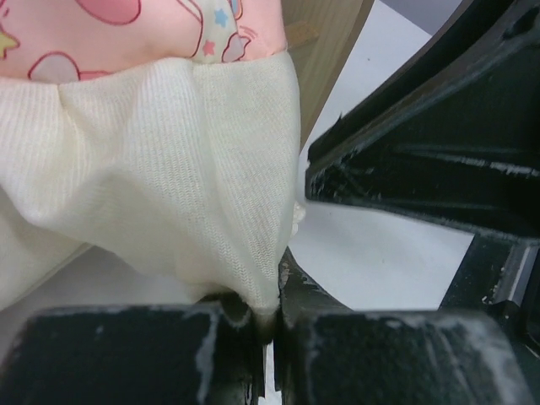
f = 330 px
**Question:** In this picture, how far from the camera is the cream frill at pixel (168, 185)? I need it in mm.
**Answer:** 81mm

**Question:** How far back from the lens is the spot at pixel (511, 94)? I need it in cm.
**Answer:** 9.1cm

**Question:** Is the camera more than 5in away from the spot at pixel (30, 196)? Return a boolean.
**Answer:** false

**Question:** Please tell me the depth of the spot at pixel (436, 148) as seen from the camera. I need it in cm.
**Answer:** 10.4cm

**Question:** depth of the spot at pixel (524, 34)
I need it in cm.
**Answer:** 8.3cm

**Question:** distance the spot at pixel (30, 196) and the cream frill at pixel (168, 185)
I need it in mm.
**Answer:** 34mm

